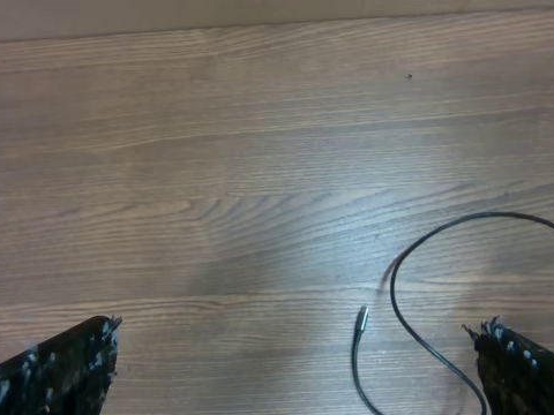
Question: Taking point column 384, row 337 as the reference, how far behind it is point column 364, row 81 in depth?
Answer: 7 centimeters

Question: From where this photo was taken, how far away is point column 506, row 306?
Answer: 45 centimeters

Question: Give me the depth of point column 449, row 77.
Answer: 51 centimeters

